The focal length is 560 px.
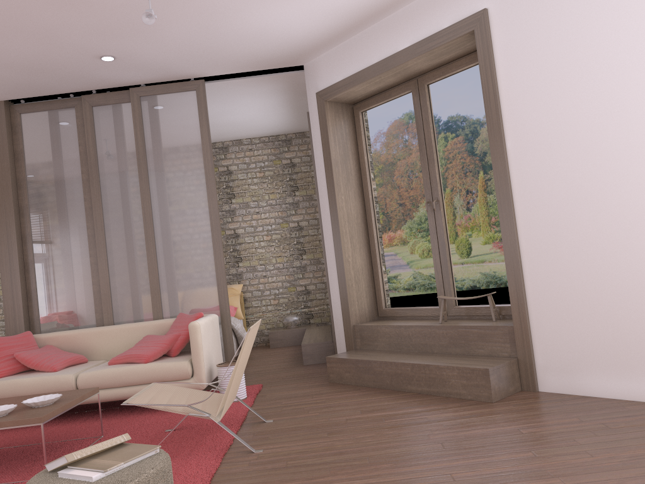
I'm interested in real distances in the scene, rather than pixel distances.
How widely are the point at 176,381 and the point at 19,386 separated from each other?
4.36 feet

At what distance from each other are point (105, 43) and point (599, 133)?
4.02 metres

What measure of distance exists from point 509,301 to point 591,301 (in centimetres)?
92

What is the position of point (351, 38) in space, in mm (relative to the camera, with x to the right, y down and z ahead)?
(275, -1950, 5361)

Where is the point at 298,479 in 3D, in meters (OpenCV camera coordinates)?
(-0.12, 1.24, 2.91)

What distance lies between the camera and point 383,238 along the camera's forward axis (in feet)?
18.7

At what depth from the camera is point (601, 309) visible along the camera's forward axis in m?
3.71

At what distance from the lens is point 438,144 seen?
510 centimetres

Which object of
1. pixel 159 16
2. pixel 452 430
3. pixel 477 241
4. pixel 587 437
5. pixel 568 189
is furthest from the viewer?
pixel 477 241

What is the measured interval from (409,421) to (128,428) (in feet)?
7.23

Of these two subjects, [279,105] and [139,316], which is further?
[279,105]

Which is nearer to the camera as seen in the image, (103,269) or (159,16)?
(159,16)

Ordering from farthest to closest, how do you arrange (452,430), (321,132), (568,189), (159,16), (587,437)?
(321,132)
(159,16)
(568,189)
(452,430)
(587,437)

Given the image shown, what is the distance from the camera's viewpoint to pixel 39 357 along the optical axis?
16.9 ft

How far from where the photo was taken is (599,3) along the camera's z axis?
3.61 meters

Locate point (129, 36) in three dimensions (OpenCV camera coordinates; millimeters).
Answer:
(-1652, -1760, 4780)

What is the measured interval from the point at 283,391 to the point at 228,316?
111 centimetres

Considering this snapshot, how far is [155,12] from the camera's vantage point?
14.5ft

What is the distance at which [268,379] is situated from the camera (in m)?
5.82

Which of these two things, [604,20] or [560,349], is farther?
[560,349]

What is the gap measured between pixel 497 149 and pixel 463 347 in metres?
1.61

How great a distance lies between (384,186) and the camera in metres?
5.64

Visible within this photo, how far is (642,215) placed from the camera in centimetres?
348
